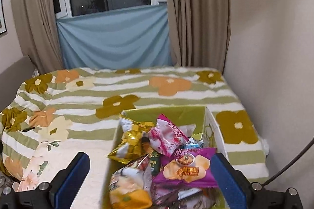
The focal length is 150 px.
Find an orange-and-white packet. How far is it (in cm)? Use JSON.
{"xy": [129, 192], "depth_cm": 22.2}
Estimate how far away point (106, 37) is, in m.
1.391
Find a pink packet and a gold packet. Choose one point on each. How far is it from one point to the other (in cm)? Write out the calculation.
Pink packet: pixel (168, 138), depth ≈ 32.4 cm
Gold packet: pixel (129, 143), depth ≈ 30.5 cm
Gap in the image plane ≈ 8.2 cm
Depth gap = 32.4 - 30.5 = 1.9 cm
Straight-line distance = √(gap in the image plane² + depth gap²) = √(8.2² + 1.9²) = 8.4 cm
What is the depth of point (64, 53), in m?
1.459
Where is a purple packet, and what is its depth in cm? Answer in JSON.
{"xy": [187, 169], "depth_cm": 26.2}
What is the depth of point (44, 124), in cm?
88.5
